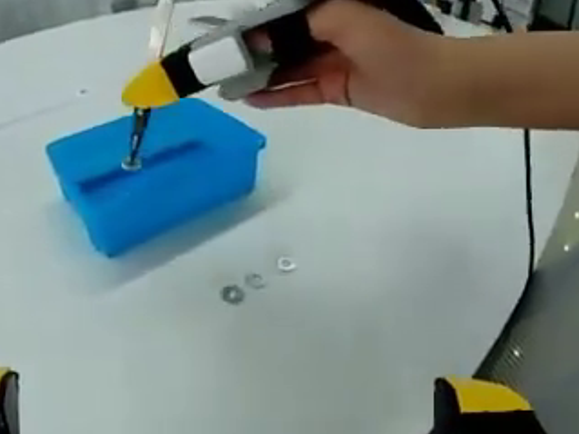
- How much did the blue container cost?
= Can't tell from the photo.
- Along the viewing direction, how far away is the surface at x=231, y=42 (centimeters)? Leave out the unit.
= 17.9
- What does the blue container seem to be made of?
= It seems to be made of plastic.
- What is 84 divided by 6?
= 84 divided by 6 is 14.
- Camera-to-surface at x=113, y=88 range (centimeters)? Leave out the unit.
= 51.7
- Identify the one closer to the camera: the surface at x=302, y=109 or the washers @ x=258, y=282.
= washers @ x=258, y=282
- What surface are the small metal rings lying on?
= A smooth white tabletop.
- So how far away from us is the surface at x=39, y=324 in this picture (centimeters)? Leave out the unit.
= 22.1
